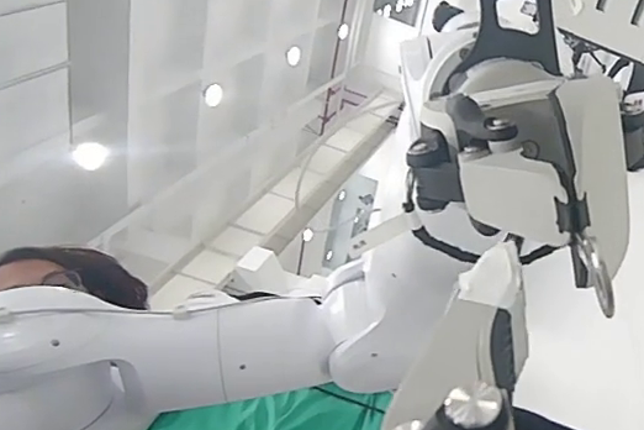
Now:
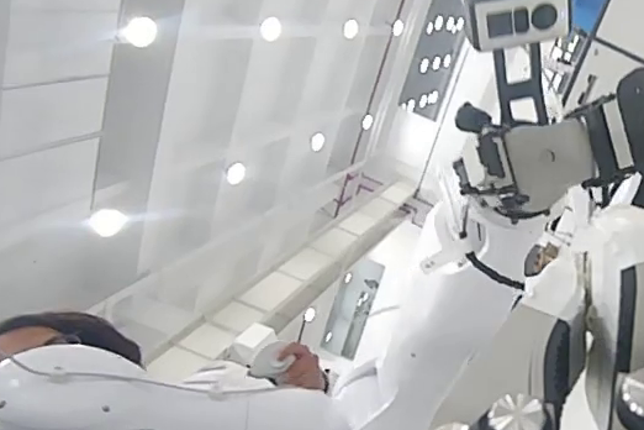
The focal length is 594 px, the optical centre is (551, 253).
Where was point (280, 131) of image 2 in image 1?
[254, 47]
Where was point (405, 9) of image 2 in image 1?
out of view
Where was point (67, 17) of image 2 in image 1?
out of view
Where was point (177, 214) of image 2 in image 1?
[159, 142]
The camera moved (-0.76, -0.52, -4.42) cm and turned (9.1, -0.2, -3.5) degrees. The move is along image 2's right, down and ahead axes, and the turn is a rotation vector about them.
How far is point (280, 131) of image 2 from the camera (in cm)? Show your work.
Same point in image 1: (254, 47)
Lens distortion: too large to triangulate
Depth by eye ≈ 536.2 cm
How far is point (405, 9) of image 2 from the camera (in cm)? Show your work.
Same point in image 1: out of view, so can't triangulate
Depth by eye ≈ 636.6 cm
